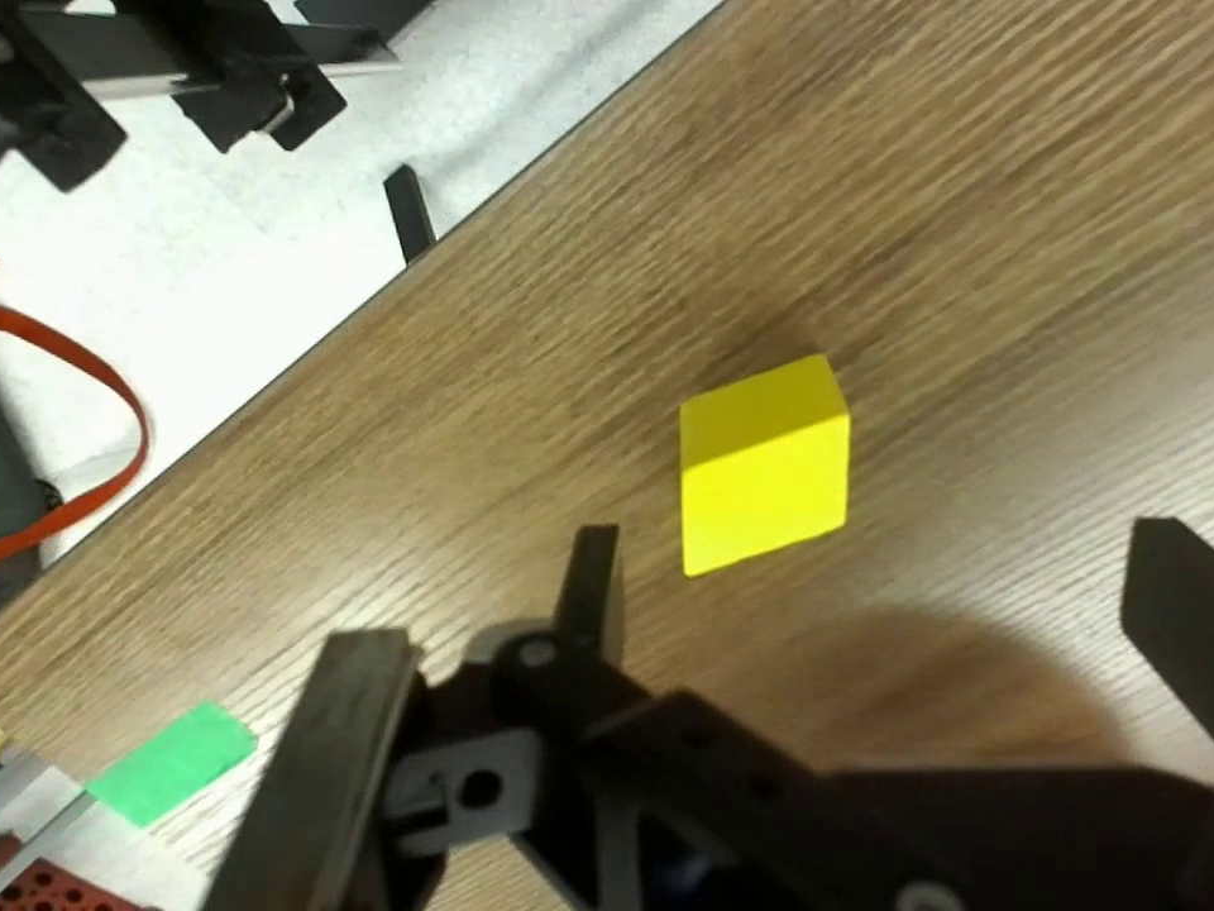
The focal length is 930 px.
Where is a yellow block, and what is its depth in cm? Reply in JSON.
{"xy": [765, 428], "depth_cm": 21.6}
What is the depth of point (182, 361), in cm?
91.6
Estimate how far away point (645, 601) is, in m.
0.27
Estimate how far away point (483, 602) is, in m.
0.26
